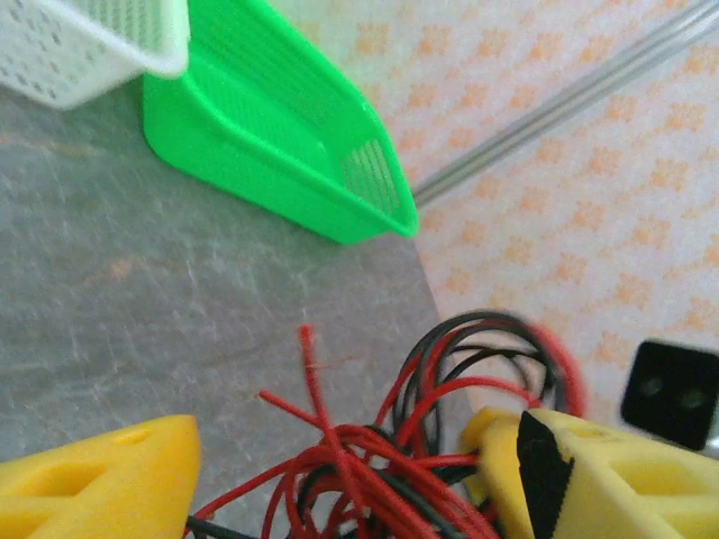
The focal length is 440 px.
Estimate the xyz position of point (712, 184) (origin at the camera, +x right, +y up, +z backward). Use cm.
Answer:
(52.0, 12.4, -63.4)

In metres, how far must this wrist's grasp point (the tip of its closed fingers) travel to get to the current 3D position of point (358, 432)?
0.061

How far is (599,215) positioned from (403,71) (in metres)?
0.391

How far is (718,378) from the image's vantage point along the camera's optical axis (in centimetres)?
17.2

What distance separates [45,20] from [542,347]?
0.309m

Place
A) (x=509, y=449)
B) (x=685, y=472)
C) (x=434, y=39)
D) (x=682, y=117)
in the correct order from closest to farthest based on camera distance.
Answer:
(x=685, y=472)
(x=509, y=449)
(x=434, y=39)
(x=682, y=117)

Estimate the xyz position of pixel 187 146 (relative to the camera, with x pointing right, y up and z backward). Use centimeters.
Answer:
(-14.1, 10.5, -37.2)

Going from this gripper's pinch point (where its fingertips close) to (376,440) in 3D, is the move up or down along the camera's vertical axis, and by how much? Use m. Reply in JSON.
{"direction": "down", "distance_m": 0.022}

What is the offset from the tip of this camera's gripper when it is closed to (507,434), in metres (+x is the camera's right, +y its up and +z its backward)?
(0.049, -0.019, -0.051)

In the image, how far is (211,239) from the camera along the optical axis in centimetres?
40.7

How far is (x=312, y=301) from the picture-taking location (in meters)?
0.489

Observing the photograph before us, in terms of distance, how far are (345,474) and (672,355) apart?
5.97 inches

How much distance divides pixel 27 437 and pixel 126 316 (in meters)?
0.095

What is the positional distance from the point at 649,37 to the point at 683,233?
0.316 metres

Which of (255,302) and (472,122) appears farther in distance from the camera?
(472,122)

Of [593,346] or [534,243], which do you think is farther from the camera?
[534,243]

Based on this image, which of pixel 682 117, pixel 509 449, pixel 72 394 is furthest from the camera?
pixel 682 117

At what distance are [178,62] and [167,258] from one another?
14.7cm

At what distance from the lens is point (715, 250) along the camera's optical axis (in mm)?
615

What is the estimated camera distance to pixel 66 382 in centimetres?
25.6

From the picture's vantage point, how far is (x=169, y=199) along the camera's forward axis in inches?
15.25

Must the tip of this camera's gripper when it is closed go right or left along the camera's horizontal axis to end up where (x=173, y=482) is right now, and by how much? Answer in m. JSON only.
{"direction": "left", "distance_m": 0.035}

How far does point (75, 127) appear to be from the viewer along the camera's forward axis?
1.125 feet

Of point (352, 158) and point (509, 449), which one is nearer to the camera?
point (509, 449)

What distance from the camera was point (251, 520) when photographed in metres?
0.309

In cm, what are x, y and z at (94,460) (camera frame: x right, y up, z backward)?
(-4.3, -3.1, -7.2)

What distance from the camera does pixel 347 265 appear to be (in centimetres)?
59.1
